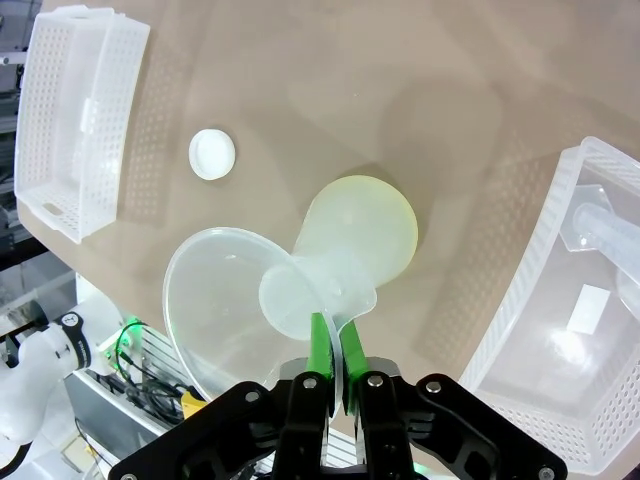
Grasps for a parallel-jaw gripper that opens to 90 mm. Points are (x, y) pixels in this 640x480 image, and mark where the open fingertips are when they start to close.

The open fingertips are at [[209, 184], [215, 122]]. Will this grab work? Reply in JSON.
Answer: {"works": true}

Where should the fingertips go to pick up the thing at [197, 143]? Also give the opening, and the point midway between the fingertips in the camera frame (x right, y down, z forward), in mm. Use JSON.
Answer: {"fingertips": [[212, 119], [217, 188]], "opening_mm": 75, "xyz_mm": [-114, -98, 368]}

